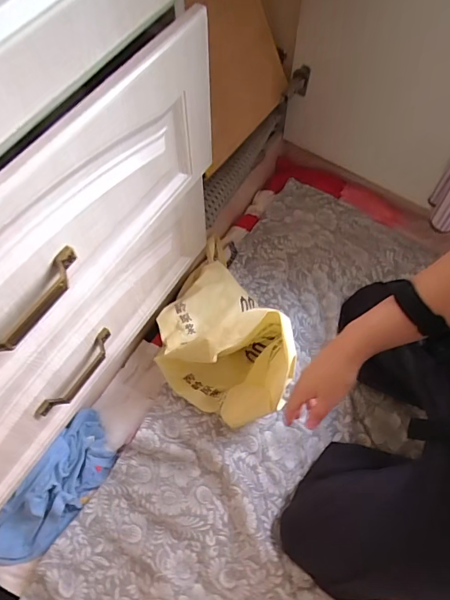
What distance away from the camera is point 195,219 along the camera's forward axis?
0.87 metres

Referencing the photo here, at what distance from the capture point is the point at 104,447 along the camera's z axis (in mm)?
738

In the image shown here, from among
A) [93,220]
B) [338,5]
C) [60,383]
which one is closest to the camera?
[93,220]

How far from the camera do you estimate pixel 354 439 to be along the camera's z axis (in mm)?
764

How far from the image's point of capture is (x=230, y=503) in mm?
679

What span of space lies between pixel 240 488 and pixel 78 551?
0.28 metres

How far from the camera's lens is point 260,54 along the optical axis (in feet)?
2.77

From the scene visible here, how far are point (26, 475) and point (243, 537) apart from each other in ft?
1.17

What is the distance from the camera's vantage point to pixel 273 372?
67.4 cm

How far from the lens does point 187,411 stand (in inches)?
29.76

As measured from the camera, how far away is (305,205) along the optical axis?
104.9 centimetres

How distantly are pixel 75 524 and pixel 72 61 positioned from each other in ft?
2.14

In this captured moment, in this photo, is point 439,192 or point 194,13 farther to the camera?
point 439,192

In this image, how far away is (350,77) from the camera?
2.944 feet

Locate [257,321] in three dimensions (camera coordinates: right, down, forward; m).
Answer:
(0.050, 0.035, 0.639)

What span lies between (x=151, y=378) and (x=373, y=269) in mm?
537

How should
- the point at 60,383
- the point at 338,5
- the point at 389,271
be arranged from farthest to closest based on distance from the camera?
the point at 389,271, the point at 338,5, the point at 60,383

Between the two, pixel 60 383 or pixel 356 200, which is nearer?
pixel 60 383

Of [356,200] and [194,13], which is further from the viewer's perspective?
[356,200]

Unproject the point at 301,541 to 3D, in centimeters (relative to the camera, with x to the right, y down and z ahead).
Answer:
(11.6, 36.8, 61.3)

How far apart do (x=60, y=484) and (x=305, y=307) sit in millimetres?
573

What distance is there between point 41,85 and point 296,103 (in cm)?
68.8

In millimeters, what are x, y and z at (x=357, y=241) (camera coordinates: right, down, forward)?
(308, -131, 999)
